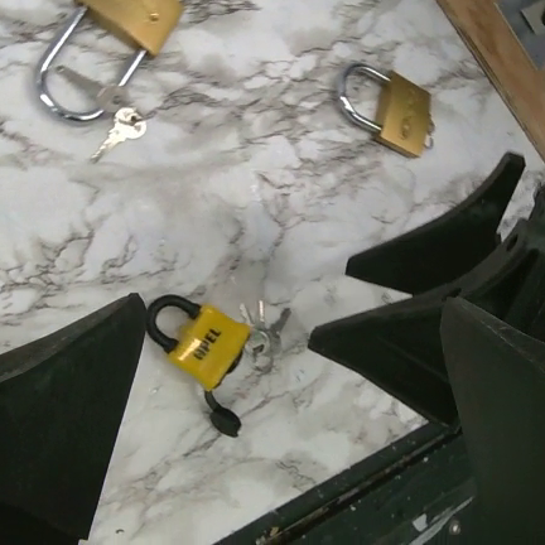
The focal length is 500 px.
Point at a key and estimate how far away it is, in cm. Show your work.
Location: (129, 125)
Edges: (92, 161), (139, 114)
Apparent size = √((139 - 92)² + (161 - 114)²) = 66 px
True size ≈ 4.4 cm
Depth = focal length × true size / apparent size = 500 × 4.4 / 66 = 33.3 cm
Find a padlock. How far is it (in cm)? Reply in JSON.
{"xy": [401, 125], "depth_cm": 44.3}
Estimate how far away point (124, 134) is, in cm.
32.0
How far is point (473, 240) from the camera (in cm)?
29.0
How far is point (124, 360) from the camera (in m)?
0.135
